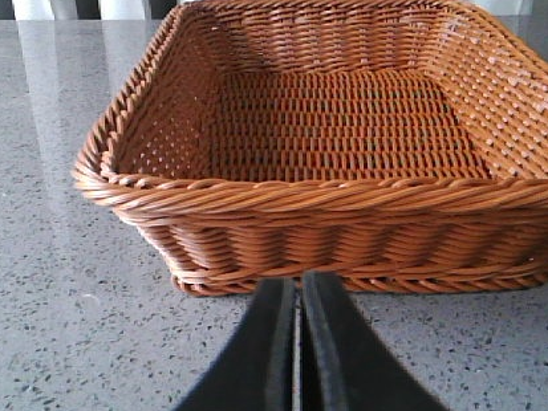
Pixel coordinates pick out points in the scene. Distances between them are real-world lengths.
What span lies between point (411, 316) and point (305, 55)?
0.302m

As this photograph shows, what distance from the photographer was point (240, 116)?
46.2 centimetres

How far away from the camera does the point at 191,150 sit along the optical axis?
0.393 m

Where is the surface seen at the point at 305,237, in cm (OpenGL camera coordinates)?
(1.3, -1.3, -26.8)

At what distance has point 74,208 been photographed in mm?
373

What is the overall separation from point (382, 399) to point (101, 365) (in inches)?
8.37

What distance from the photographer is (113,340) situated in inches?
10.97

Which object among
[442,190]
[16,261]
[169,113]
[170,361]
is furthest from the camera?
[169,113]

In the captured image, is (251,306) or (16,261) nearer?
(251,306)

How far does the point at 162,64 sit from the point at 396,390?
352 millimetres

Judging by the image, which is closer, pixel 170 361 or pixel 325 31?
pixel 170 361

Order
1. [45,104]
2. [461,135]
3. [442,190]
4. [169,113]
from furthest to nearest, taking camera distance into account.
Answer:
[45,104] → [461,135] → [169,113] → [442,190]

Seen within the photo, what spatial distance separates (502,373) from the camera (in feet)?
0.837

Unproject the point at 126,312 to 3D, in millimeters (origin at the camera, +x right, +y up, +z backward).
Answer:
(-64, -46, -294)

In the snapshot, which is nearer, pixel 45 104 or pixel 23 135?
pixel 23 135

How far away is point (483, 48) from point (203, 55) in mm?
212

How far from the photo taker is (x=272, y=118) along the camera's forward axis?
1.497ft

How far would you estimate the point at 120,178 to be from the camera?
9.97 inches

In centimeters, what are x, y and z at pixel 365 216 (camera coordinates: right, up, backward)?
(3.5, -0.4, -24.7)

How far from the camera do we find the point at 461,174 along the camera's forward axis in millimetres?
378

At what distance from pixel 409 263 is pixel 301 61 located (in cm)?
29.1

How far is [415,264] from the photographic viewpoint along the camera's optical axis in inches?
11.19

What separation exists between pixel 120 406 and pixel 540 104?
261 mm
